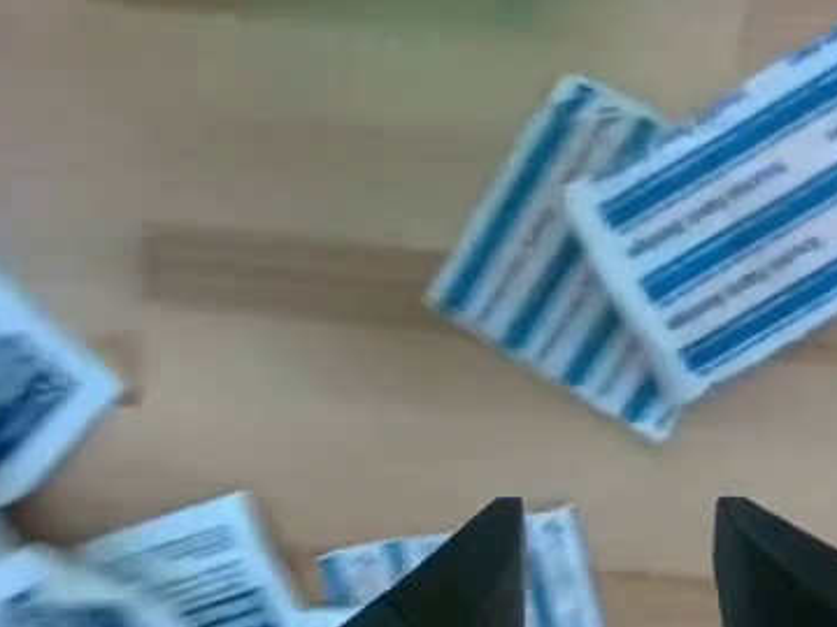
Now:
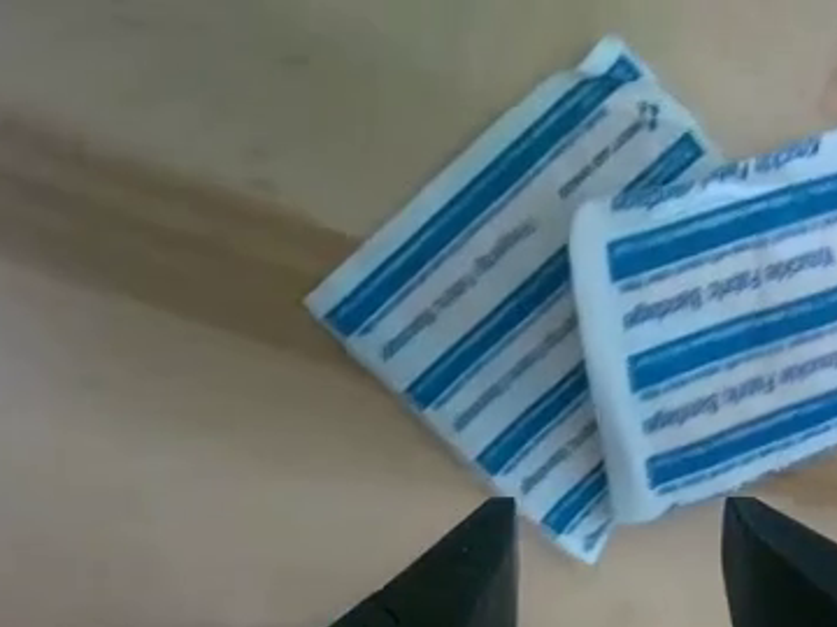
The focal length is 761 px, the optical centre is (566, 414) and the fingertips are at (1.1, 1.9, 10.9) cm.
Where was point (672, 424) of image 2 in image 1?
[690, 320]
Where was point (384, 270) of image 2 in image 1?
[465, 266]
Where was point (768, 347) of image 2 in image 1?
[751, 247]
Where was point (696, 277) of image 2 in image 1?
[674, 212]
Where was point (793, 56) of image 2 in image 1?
[706, 38]
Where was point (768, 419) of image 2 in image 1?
[771, 302]
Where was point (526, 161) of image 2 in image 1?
[535, 170]
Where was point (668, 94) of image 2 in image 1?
[623, 96]
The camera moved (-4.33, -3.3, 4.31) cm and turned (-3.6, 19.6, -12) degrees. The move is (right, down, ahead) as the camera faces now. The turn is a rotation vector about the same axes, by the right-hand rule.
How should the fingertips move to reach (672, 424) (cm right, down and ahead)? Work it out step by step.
Same point in image 1: (690, 320)
Lens distortion: small
With the camera's turn undone = (690, 320) rotated by (3.6, -19.6, 12) degrees = (451, 272)
Disparity in x = 451 − 672 = -221 px
Pixels from centre = 451 − 566 = -115 px
Depth = (focal length × move right − pixels from centre × move ahead) / disparity = (761 × (-4.33) − (-115) × 4.31) / (-221) = (-3295.13 − (-495.65)) / (-221) = -2799.48 / (-221) = 12.7 cm
Right of the camera = (x − centre x) × depth / focal length = (672 − 566) × 12.7 / 761 = 1.8 cm
Down from the camera = (y − centre y) × depth / focal length = (424 − 414) × 12.7 / 761 = 0.2 cm
From the fingertips = (right, down, depth) − fingertips = (1.8, 0.2, 12.7) − (1.1, 1.9, 10.9) = (0.7, -1.7, 1.8) cm
Between the fingers? no
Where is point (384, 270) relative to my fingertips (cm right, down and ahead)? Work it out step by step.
Same point in image 1: (465, 266)
Lens distortion: small
With the camera's turn undone = (465, 266) rotated by (3.6, -19.6, 12) degrees = (218, 147)
Disparity in x = 218 − 384 = -166 px
Pixels from centre = 218 − 566 = -348 px
Depth = (focal length × move right − pixels from centre × move ahead) / disparity = (761 × (-4.33) − (-348) × 4.31) / (-166) = (-3295.13 − (-1499.88)) / (-166) = -1795.25 / (-166) = 10.8 cm
Right of the camera = (x − centre x) × depth / focal length = (384 − 566) × 10.8 / 761 = -2.6 cm
Down from the camera = (y − centre y) × depth / focal length = (270 − 414) × 10.8 / 761 = -2.0 cm
From the fingertips = (right, down, depth) − fingertips = (-2.6, -2.0, 10.8) − (1.1, 1.9, 10.9) = (-3.7, -3.9, -0.1) cm
Between the fingers? no
